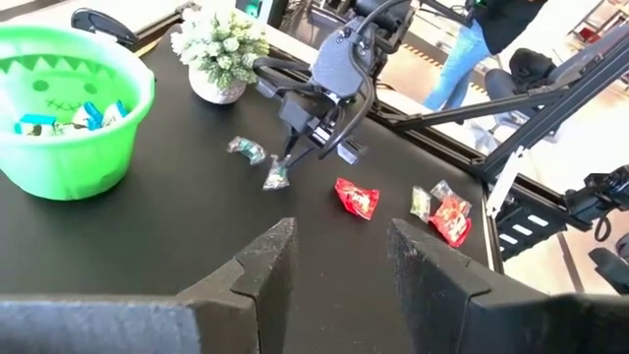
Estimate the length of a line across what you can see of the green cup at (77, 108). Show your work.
Physical span ~ 18.6 cm
Opposite edges: (77, 29), (77, 200)
Apparent span = 200 - 29 = 171 px
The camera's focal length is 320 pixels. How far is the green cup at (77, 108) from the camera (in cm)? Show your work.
Distance from the camera = focal length * physical span / apparent span = 320 * 18.6 / 171 = 34.8 cm
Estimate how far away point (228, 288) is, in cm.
6.0
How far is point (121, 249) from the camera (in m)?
0.345
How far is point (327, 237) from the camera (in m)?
0.456
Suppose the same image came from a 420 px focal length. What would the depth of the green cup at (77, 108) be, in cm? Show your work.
Distance from the camera = focal length * physical span / apparent span = 420 * 18.6 / 171 = 45.7 cm
